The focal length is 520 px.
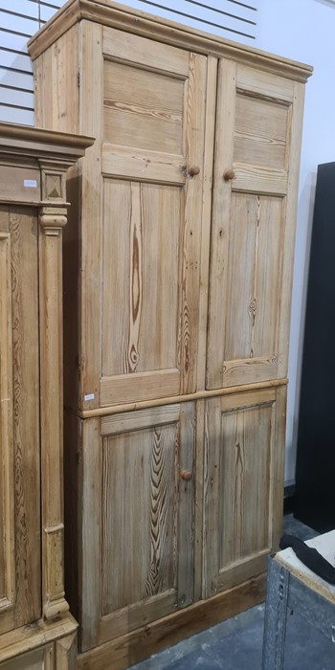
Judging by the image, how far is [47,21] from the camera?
1.98 m

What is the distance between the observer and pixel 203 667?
200 cm

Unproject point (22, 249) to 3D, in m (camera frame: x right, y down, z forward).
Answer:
(-0.39, -0.23, 1.43)

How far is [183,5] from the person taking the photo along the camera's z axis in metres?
2.36

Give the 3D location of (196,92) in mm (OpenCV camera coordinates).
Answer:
(104, -863, 1867)

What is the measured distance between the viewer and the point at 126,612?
1958 millimetres

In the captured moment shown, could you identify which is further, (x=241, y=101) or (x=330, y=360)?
(x=330, y=360)

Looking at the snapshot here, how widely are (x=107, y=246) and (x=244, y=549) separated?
4.74ft

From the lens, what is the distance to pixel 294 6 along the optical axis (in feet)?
8.96

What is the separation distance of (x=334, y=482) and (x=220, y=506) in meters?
0.87

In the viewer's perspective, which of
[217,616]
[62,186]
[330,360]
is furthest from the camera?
[330,360]

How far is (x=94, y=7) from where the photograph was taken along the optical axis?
1598 mm

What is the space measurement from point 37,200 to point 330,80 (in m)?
2.20

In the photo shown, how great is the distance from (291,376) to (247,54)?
1730 mm

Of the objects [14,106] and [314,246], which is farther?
[314,246]

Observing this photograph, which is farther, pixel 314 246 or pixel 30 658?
pixel 314 246

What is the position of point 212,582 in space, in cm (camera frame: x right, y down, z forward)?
(19, 103, 219)

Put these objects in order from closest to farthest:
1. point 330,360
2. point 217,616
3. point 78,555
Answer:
point 78,555
point 217,616
point 330,360

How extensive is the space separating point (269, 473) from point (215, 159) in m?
1.35

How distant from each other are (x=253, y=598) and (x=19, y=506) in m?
1.32

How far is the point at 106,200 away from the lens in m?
1.73

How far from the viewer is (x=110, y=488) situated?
6.13ft

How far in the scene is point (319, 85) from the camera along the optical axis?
286 cm
